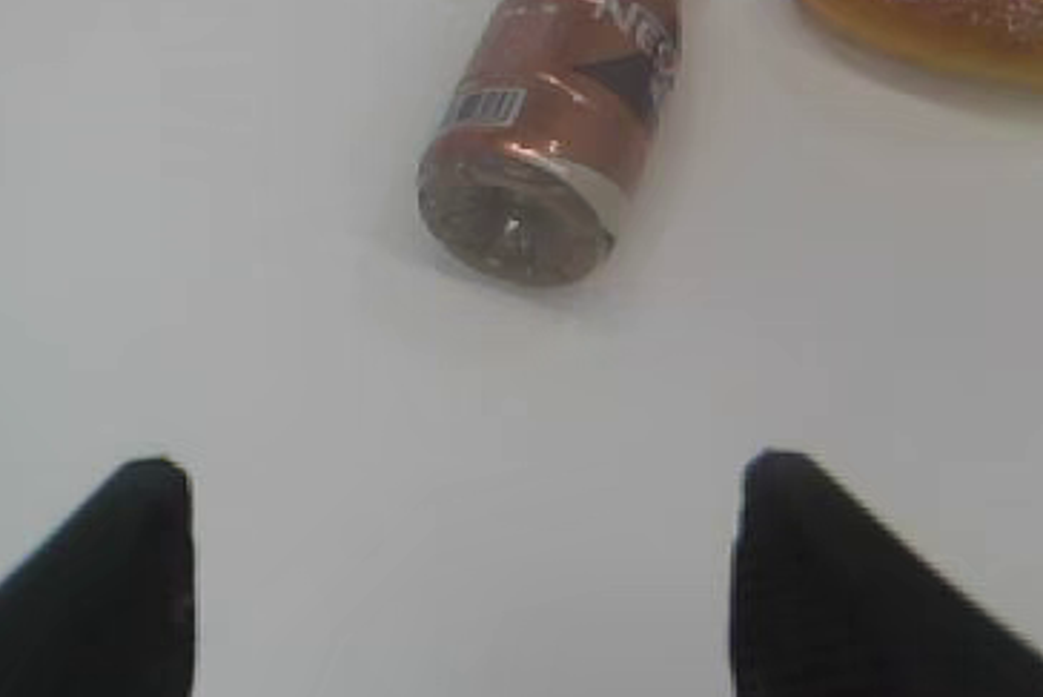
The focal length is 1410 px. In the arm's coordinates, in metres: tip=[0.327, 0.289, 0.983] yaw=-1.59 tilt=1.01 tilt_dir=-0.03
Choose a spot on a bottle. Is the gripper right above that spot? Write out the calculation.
Bottle: pixel (571, 61)
Where the gripper would land: below the image
Error right in the image ≈ 0.036 m
Error up in the image ≈ 0.209 m
Image right, in the arm's axes = (cos(yaw), sin(yaw)) = (cos(-1.59), sin(-1.59)) = (-0.019, -1.000)
Image up, in the arm's axes = (-sin(yaw), cos(yaw)) = (1.000, -0.019)
Move = error right × image right + error up × image up = 0.036 × (-0.019, -1.000) + 0.209 × (1.000, -0.019) = (0.208, -0.040) m
New position = tip + move = (0.327, 0.289) + (0.208, -0.040) = (0.535, 0.249) m
Distance to move = √(0.208² + (-0.040)²) = 0.212 m
Lined up (within 0.02 m)? 0.212 ≥ 0.02, so no
